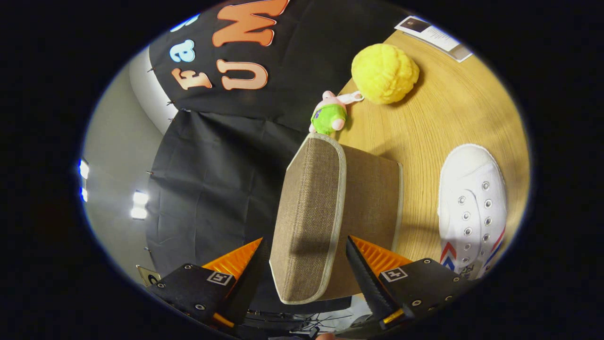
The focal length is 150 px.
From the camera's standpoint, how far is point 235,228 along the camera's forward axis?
878mm

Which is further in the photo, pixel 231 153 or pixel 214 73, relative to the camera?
pixel 231 153

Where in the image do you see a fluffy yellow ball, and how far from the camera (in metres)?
(384,73), 0.180 metres

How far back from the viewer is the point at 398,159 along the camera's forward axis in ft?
0.824

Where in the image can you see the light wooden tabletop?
[453, 108]

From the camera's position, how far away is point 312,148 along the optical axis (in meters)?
0.166

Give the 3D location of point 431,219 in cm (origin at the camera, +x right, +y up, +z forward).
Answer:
(17.4, -6.9, 15.5)

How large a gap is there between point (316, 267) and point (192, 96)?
4.311 feet

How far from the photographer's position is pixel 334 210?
15.6 centimetres

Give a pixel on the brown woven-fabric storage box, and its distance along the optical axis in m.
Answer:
(330, 213), 0.154 m

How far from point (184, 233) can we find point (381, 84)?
4.403ft

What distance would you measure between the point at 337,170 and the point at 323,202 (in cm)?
4.3

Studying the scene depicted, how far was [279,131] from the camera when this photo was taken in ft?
3.519

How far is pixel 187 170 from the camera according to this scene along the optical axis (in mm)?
874

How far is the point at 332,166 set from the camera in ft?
0.545

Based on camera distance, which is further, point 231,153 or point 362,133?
point 231,153

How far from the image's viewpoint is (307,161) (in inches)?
6.39

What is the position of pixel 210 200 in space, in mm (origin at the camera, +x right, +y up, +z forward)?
(-629, -183, 876)

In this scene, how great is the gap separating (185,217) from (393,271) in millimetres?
1205

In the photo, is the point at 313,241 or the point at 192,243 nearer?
the point at 313,241
